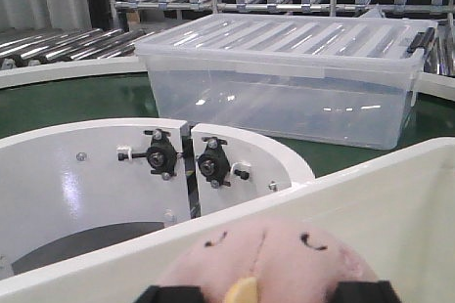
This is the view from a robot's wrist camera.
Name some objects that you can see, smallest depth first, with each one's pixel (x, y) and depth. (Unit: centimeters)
1. white plastic bin: [348, 81], 86.2 cm
2. metal roller conveyor: [23, 58], 180.6 cm
3. metal roller conveyor: [59, 54], 183.4 cm
4. metal roller conveyor: [90, 52], 186.6 cm

